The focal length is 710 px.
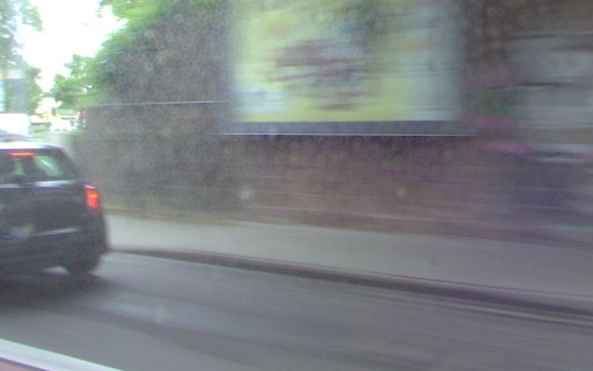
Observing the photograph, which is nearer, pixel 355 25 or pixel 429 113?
pixel 429 113

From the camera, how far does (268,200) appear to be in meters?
10.5

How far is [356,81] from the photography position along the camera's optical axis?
9.22 m

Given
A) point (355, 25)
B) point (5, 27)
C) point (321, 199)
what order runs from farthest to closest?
point (5, 27), point (321, 199), point (355, 25)

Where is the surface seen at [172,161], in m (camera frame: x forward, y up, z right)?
(11.71, 0.39, -1.97)

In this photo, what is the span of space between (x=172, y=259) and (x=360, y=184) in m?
2.60

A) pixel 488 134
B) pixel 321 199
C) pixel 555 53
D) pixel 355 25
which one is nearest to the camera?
pixel 555 53

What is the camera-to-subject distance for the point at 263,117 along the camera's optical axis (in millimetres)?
10243

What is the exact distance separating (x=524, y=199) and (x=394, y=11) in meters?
2.77

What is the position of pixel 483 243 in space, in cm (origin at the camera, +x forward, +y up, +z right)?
(830, -66, 224)

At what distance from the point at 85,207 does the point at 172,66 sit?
5124 millimetres

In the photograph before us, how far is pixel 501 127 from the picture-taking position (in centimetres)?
829

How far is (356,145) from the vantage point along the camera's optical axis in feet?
31.2

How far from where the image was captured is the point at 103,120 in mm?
12847

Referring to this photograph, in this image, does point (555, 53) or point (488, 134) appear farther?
point (488, 134)

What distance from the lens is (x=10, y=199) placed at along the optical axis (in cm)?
653

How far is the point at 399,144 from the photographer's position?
9073 mm

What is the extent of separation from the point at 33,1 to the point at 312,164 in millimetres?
38235

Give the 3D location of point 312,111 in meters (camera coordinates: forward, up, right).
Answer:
(9.68, 0.98, 0.24)

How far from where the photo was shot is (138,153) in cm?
1215

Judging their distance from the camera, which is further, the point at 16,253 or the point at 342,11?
the point at 342,11

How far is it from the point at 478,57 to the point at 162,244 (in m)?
4.59

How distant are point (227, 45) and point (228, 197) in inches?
87.8
